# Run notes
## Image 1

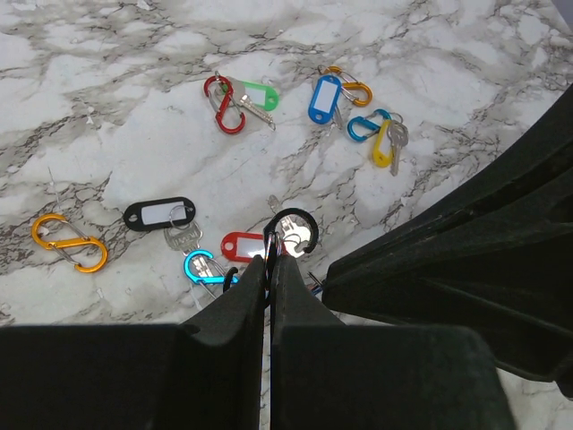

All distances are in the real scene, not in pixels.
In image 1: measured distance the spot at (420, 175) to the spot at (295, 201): 5.0 inches
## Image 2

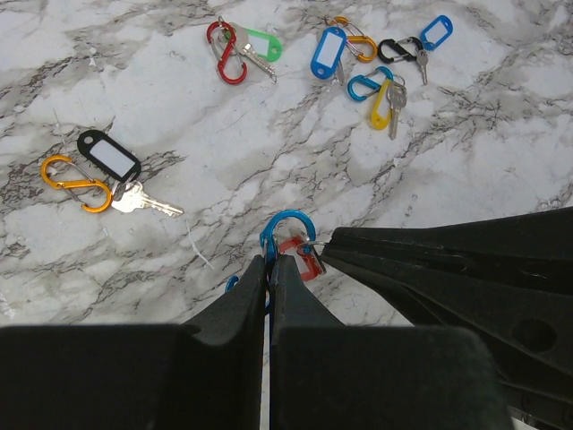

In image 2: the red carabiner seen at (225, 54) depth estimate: 11.0 inches
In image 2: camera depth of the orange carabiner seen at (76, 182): 9.6 inches
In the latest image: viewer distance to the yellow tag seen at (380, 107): 12.6 inches
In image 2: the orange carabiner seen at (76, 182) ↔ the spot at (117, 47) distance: 4.3 inches
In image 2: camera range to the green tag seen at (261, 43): 11.7 inches
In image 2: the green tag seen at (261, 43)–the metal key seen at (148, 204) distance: 6.5 inches
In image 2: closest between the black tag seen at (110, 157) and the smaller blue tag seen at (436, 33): The black tag
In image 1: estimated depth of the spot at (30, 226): 9.0 inches
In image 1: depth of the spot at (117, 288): 9.1 inches
